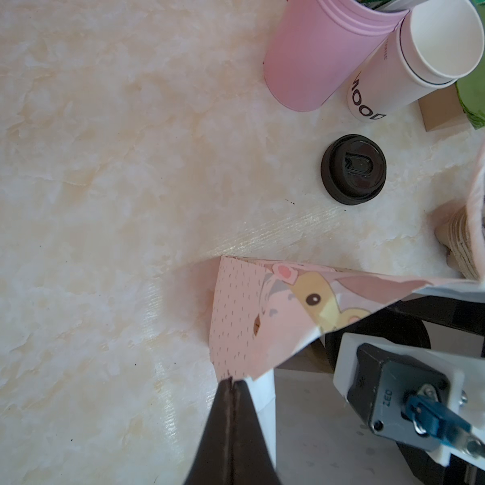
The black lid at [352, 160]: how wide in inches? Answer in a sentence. In reality, the black lid at [352, 160] is 3.5 inches wide.
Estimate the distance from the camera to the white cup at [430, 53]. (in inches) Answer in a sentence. Along the camera's viewing axis, the white cup at [430, 53] is 10.7 inches out.
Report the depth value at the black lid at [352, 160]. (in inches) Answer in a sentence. The range from the camera to the black lid at [352, 160] is 14.2 inches.
